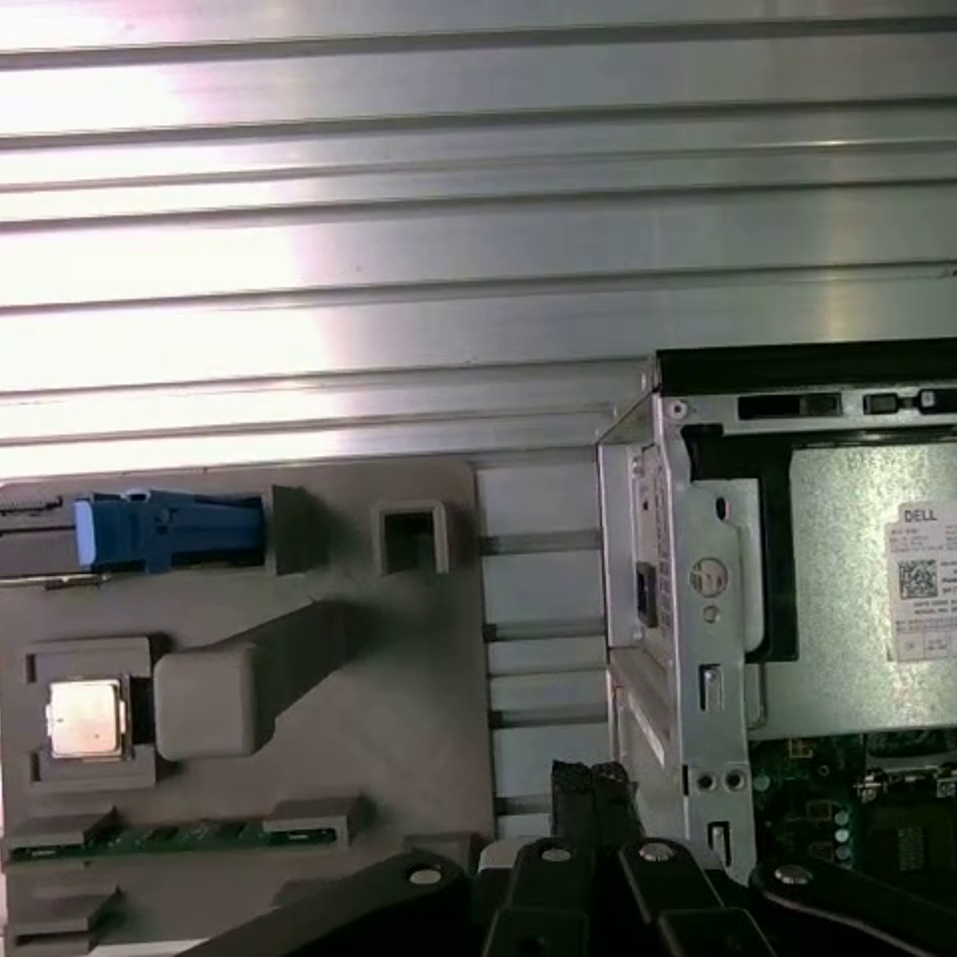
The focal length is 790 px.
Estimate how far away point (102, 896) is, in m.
0.342
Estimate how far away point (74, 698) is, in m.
0.337
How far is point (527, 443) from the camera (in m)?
0.365
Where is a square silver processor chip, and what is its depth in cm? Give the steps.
Location: (86, 712)
Edges: (46, 719), (126, 719)
Apparent size = 126 − 46 = 80 px
Physical size ≈ 3.4 cm
Depth = focal length × physical size / apparent size = 790 × 3.4 / 80 = 33.6 cm
